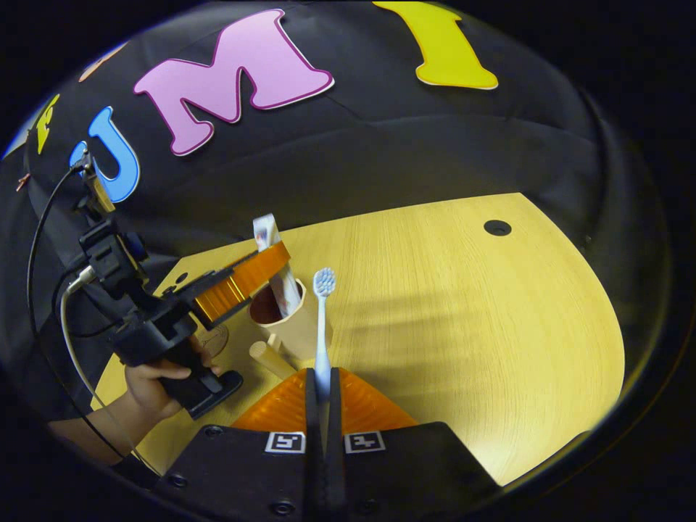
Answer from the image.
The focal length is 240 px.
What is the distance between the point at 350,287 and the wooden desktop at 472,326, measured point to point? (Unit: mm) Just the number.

194

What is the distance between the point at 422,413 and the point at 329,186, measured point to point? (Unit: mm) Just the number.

462

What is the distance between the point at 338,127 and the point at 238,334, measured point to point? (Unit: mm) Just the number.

450

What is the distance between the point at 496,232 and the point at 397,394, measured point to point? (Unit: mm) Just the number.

331

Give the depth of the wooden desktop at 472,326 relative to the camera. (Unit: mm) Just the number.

241

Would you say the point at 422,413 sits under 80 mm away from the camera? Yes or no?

no

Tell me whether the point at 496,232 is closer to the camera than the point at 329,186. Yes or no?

yes

